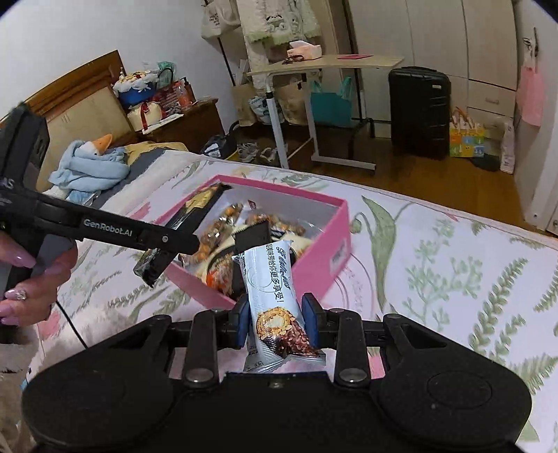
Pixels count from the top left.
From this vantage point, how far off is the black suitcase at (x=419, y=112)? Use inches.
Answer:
Looks like 46.0in.
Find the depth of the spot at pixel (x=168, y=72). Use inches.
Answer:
48.4in.
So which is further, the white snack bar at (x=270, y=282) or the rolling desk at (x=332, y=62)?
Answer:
The rolling desk is further away.
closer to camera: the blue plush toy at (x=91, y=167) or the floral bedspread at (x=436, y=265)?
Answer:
That's the floral bedspread.
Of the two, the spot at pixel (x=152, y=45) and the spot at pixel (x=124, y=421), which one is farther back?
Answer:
The spot at pixel (x=152, y=45), I'd say.
